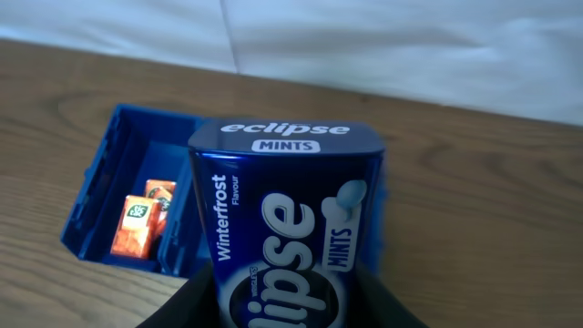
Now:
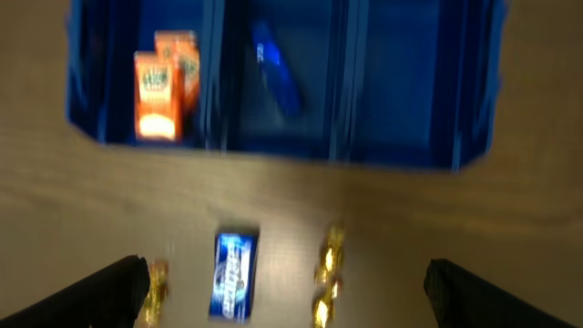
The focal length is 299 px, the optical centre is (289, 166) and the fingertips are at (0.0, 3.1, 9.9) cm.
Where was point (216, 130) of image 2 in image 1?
[170, 259]
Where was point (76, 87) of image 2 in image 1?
[76, 215]
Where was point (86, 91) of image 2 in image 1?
[82, 219]
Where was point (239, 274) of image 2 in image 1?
out of view
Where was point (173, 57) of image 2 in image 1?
[155, 199]
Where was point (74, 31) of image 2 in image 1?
[89, 176]
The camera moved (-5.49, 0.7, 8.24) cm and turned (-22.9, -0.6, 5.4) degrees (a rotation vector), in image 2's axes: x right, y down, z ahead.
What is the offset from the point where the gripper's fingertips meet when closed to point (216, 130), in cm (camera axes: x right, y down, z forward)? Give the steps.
In image 1: (170, 259)
Lens distortion: small
With the camera's turn undone = (170, 259) rotated by (22.9, 0.6, -5.4) degrees = (182, 147)
Disparity in x = 182 − 216 = -34 px
Pixels from centre = 182 − 289 = -107 px
Depth = (focal length × move right − pixels from centre × move ahead) ÷ disparity = (299 × (-5.49) − (-107) × 8.24) ÷ (-34) = (-1641.51 − (-881.68)) ÷ (-34) = -759.83 ÷ (-34) = 22.3 cm
Right of the camera = (x − centre x) × depth ÷ focal length = (216 − 289) × 22.3 ÷ 299 = -5.4 cm
Down from the camera = (y − centre y) × depth ÷ focal length = (130 − 166) × 22.3 ÷ 299 = -2.7 cm
Offset = (right, down, depth) − fingertips = (-5.4, -2.7, 22.3) − (0.0, 3.1, 9.9) = (-5.4, -5.8, 12.4) cm
Between the fingers? no
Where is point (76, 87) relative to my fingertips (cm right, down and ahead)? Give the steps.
In image 1: (76, 215)
Lens distortion: small, but the shift is too small to rely on once the turn is undone
Depth ≈ 20.8 cm
Right of the camera ≈ -15.0 cm
Down from the camera ≈ -5.6 cm
Offset = (right, down, depth) − fingertips = (-15.0, -5.6, 20.8) − (0.0, 3.1, 9.9) = (-15.0, -8.7, 10.9) cm
Between the fingers? no
